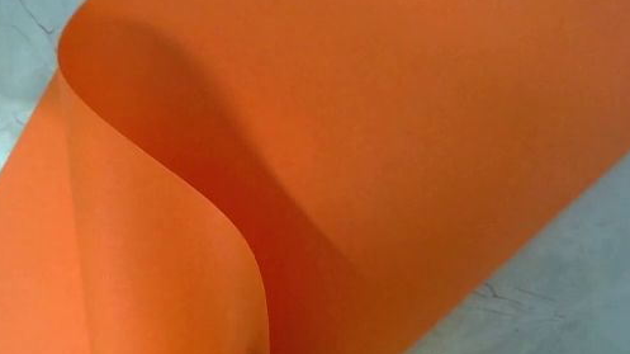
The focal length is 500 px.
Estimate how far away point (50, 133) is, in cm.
11.7
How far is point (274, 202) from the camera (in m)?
0.097
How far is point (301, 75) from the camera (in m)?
0.092
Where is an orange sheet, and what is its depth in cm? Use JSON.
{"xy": [340, 95], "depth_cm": 9.0}
